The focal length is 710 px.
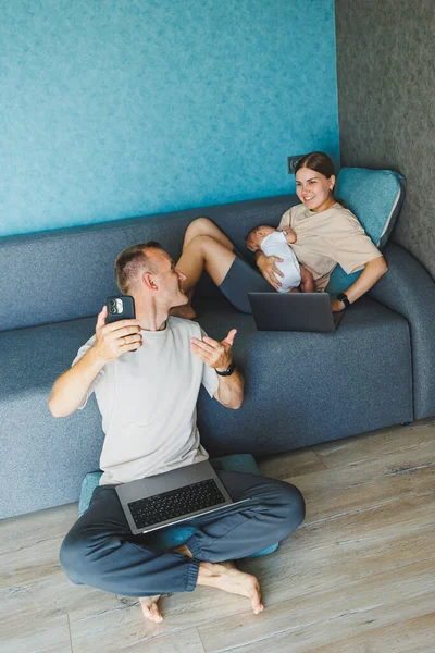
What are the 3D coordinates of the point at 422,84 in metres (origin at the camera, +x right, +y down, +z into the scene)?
(0.74, -0.87, 2.56)

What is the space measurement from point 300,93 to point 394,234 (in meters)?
0.89

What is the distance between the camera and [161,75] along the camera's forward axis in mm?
3094

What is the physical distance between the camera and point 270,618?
5.97 ft

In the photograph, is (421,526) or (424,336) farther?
(424,336)

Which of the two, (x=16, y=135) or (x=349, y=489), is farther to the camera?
(x=16, y=135)

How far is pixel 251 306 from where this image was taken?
2.49 metres

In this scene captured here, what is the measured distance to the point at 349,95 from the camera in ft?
10.5

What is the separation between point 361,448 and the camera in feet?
8.34

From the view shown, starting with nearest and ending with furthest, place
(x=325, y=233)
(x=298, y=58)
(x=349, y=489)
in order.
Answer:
(x=349, y=489), (x=325, y=233), (x=298, y=58)

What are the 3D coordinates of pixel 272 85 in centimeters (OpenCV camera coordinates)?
(25, -110, 325)

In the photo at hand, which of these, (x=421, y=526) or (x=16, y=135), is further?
(x=16, y=135)

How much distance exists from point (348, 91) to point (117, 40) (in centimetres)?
105

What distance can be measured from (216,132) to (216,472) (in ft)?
5.70

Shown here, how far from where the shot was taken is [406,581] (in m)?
1.88

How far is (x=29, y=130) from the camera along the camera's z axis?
301cm

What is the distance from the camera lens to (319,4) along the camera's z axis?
320 centimetres

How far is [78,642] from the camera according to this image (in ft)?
5.97

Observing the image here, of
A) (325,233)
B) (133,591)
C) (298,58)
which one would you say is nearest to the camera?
(133,591)

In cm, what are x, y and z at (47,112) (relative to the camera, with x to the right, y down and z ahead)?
(-72, -91, 301)

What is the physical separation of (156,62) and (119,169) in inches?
19.0

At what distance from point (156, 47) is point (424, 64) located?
3.82ft

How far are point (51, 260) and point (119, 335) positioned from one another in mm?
1185
